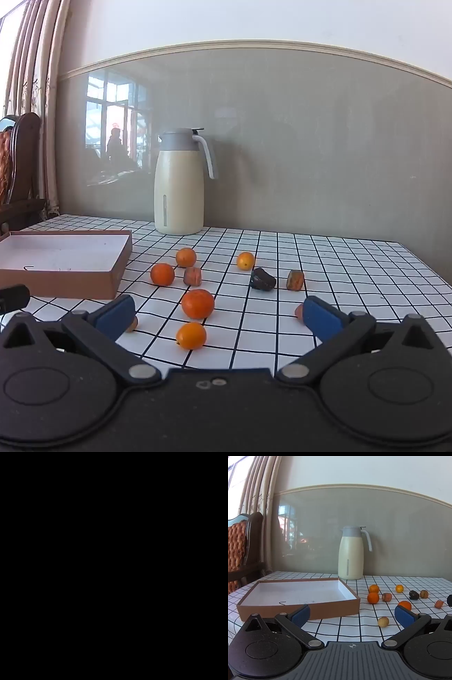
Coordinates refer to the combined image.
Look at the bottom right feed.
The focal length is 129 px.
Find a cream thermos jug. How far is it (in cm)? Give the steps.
Location: (351, 554)
Endpoints: (353, 580), (356, 526)
Size in the image = sqrt((356 - 353)**2 + (580 - 526)**2) = 54 px
Real size ~ 27.0 cm
Distance = focal length * real size / size in the image = 129 * 27.0 / 54 = 64.5 cm
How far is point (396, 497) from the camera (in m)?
0.682
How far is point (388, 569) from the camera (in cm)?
78.6
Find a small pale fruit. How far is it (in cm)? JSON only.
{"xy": [383, 622], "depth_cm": 27.8}
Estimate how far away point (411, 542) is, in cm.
74.7
